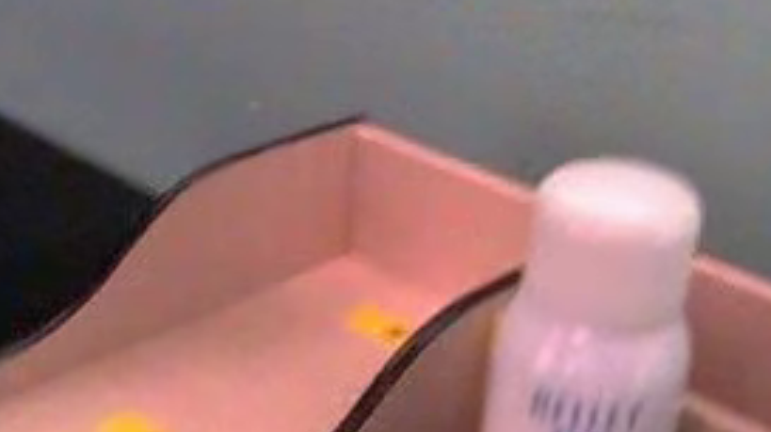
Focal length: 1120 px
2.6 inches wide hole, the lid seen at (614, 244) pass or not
yes
